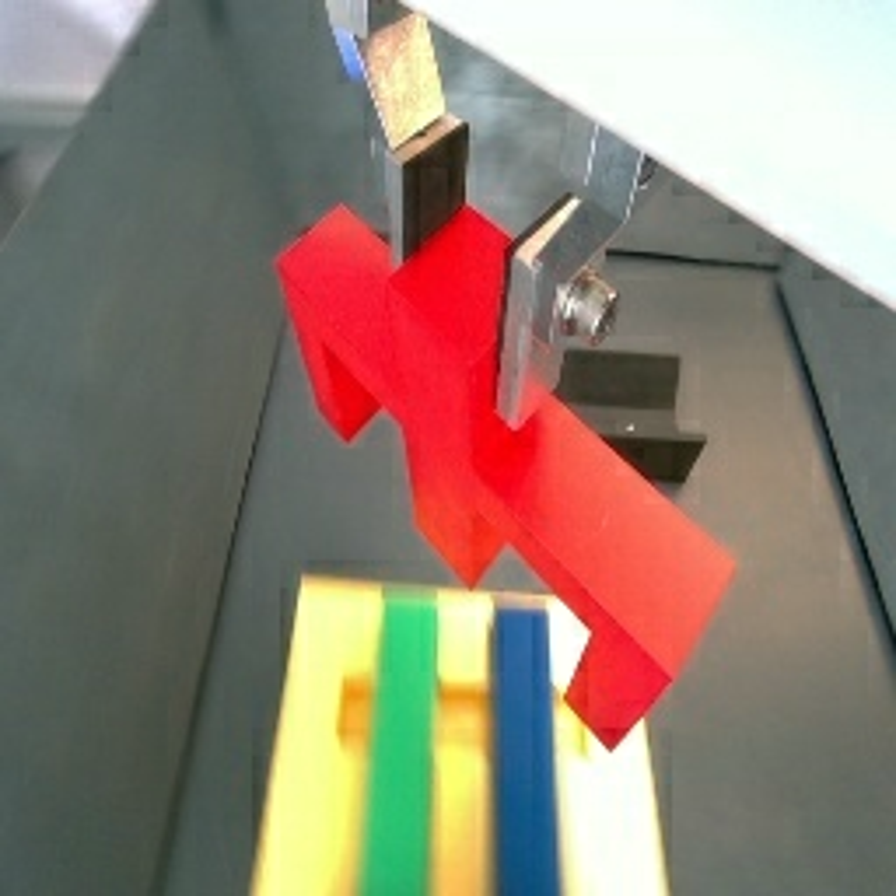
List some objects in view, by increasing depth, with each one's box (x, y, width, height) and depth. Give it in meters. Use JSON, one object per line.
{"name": "blue bar", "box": [490, 609, 70, 287], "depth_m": 0.290}
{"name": "green bar", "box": [360, 588, 78, 308], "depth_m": 0.296}
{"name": "yellow block", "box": [252, 578, 416, 318], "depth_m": 0.319}
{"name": "black plastic bracket", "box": [556, 350, 151, 133], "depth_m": 0.520}

